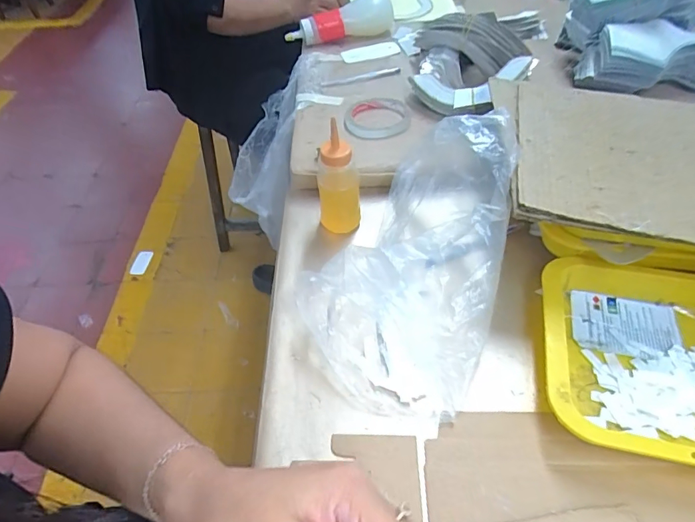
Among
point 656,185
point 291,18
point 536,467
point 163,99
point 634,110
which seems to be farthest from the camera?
point 163,99

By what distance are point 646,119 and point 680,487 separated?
38.6 cm

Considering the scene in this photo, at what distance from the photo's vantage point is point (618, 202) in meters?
0.41

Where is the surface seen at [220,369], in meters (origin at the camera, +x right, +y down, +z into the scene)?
(-0.351, 0.299, 1.271)

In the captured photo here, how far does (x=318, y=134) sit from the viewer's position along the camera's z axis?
66.3 cm

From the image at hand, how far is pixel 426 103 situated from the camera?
680mm

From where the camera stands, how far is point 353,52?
2.699 feet

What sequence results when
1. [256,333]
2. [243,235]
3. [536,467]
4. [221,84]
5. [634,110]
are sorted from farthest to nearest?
[243,235]
[256,333]
[221,84]
[634,110]
[536,467]

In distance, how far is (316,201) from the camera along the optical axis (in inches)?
24.16

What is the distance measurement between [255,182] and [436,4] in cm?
57.7

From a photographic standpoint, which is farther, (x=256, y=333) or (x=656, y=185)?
(x=256, y=333)

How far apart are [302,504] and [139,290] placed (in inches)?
55.84

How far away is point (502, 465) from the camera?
38.4 centimetres

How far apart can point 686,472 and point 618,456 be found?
0.164ft

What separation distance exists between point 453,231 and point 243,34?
79.0 cm

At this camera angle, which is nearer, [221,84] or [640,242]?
[640,242]

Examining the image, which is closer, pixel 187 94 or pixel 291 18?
pixel 291 18

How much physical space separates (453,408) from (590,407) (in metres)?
0.12

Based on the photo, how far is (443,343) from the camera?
42.9 cm

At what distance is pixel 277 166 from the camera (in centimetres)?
77.6

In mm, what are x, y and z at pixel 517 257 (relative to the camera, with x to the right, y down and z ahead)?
(200, -4, 542)

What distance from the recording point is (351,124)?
0.67 m

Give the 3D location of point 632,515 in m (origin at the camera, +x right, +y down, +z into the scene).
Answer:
(0.217, 0.194, 0.351)
